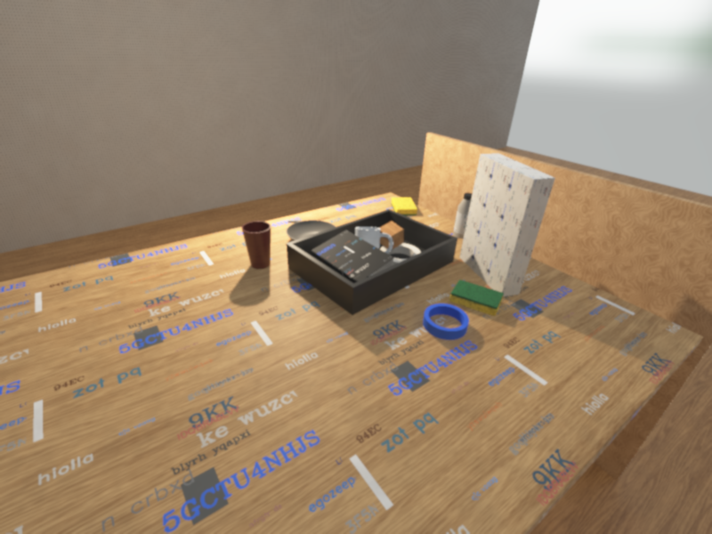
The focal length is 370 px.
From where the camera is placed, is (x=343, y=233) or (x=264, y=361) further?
(x=343, y=233)

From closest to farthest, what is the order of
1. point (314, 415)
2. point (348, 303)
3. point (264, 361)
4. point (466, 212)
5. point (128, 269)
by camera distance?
1. point (314, 415)
2. point (264, 361)
3. point (348, 303)
4. point (128, 269)
5. point (466, 212)

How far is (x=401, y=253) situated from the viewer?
108.4 cm

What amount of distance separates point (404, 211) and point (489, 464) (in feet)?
2.995

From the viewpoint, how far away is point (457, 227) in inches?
46.35

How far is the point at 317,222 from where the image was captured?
3.902 ft

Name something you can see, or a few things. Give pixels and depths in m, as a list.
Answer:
- cup (258, 243): 0.945 m
- book (351, 256): 0.917 m
- bottle (462, 216): 1.153 m

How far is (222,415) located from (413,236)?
0.730 metres

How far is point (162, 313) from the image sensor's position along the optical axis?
82.1cm

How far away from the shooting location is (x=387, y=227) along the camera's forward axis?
41.03 inches

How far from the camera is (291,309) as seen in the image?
0.849m

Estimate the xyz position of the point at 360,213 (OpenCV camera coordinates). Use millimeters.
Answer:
(17, -192, 1339)

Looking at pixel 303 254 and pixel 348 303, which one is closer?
pixel 348 303

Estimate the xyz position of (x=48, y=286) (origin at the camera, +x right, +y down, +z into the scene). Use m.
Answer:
(-0.735, 0.046, 0.896)

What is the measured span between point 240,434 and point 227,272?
1.607ft

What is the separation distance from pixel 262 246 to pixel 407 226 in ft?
1.430

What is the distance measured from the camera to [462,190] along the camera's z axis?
145.8 centimetres

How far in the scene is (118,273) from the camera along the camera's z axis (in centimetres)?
95.2
